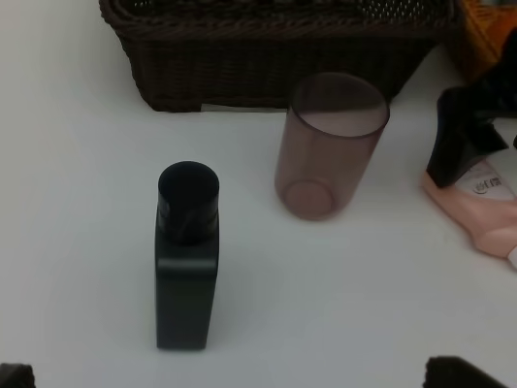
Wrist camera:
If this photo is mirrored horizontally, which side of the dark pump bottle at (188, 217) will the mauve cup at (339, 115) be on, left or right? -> left
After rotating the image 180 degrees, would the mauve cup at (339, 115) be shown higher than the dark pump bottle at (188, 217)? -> no
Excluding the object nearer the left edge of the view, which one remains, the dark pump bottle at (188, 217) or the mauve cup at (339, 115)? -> the mauve cup
